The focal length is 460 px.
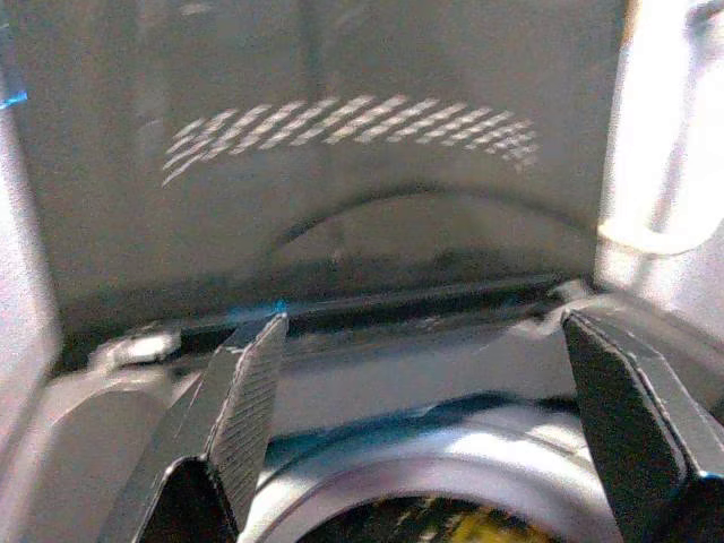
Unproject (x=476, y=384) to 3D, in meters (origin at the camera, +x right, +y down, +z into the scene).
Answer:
(0.096, 0.099, 0.399)

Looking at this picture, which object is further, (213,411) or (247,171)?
(247,171)

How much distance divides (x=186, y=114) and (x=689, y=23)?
645 millimetres

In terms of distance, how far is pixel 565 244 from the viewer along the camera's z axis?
414 millimetres

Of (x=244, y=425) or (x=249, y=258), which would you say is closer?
(x=244, y=425)

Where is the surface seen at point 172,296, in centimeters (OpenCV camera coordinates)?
(-14.3, 2.0, 34.1)

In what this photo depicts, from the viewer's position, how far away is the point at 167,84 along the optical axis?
0.293 meters

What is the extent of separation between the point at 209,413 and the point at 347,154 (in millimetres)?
289

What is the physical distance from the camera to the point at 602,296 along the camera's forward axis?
39.7 centimetres

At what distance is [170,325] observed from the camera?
1.109 feet

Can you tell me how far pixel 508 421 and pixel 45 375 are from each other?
376 millimetres

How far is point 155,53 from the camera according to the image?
286 millimetres

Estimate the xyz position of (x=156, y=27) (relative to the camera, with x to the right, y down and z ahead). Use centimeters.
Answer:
(-12.9, -14.9, 28.3)

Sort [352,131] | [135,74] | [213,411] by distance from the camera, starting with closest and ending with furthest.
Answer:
[213,411]
[135,74]
[352,131]

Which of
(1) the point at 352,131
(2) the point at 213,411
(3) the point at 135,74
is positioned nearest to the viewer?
(2) the point at 213,411

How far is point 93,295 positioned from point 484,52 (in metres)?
0.334

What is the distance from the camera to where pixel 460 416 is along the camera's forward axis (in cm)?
44.2

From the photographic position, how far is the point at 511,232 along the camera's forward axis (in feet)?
1.314

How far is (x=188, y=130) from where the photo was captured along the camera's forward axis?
0.304 meters

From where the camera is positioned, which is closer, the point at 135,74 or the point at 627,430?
the point at 627,430

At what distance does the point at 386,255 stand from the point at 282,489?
231 millimetres

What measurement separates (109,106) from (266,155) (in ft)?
0.329

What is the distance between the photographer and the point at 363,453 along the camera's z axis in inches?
17.15
